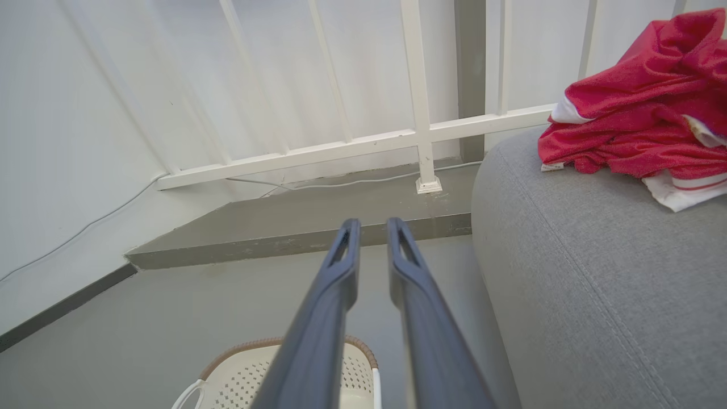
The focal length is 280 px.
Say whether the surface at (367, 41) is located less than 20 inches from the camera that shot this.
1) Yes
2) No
2
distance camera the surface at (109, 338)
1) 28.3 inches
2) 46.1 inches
1
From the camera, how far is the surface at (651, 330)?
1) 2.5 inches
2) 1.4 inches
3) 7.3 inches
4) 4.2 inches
3
